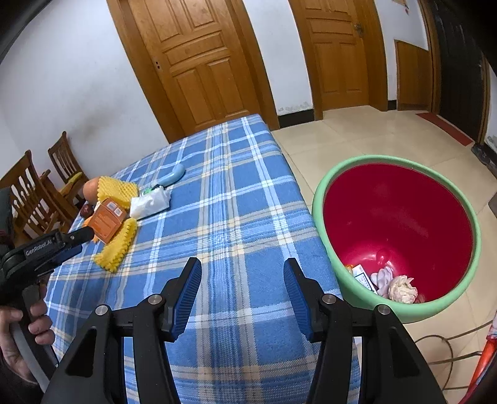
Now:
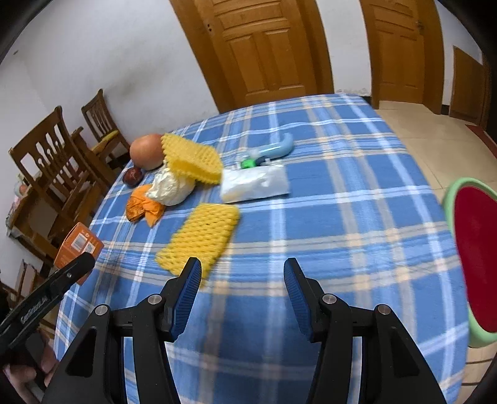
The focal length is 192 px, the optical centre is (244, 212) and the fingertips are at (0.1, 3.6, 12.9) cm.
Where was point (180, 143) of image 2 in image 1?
[109, 183]
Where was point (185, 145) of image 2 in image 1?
[112, 184]
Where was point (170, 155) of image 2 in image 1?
[100, 192]
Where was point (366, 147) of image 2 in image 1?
[239, 159]
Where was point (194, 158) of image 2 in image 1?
[118, 193]
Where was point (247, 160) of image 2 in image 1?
[148, 189]
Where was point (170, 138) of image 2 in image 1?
[103, 180]
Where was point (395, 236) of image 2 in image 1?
[236, 222]
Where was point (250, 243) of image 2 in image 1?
[143, 243]
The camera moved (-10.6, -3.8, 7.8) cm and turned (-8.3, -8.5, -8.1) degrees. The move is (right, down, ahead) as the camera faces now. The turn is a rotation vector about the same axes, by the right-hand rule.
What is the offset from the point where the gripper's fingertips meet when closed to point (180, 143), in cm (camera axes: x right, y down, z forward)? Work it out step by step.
Match in image 1: (109, 183)
Lens distortion: too large to triangulate
Depth ≈ 21.6 cm
Right of the camera ≈ -7.8 cm
Down from the camera ≈ -8.5 cm
Offset = (right, down, depth) - fingertips = (-7.8, -8.5, 21.6) - (0.1, 3.6, 12.9) = (-7.9, -12.1, 8.7) cm
Between the fingers? no
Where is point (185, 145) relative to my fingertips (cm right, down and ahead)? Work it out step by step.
Match in image 1: (112, 184)
Lens distortion: too large to triangulate
Depth ≈ 22.1 cm
Right of the camera ≈ -7.3 cm
Down from the camera ≈ -8.4 cm
Offset = (right, down, depth) - fingertips = (-7.3, -8.4, 22.1) - (0.1, 3.6, 12.9) = (-7.4, -12.0, 9.2) cm
Between the fingers? no
